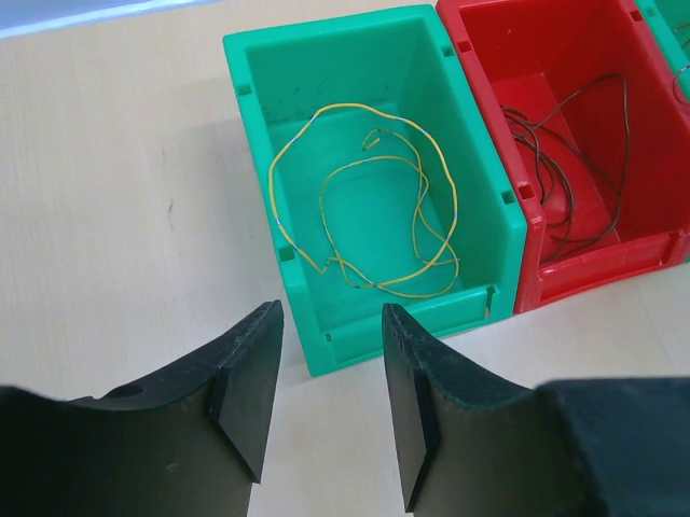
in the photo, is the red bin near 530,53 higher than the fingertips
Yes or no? yes
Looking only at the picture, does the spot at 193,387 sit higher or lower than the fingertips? lower
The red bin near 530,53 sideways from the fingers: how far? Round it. right by 13 centimetres
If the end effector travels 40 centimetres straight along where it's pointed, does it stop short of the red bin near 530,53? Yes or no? no
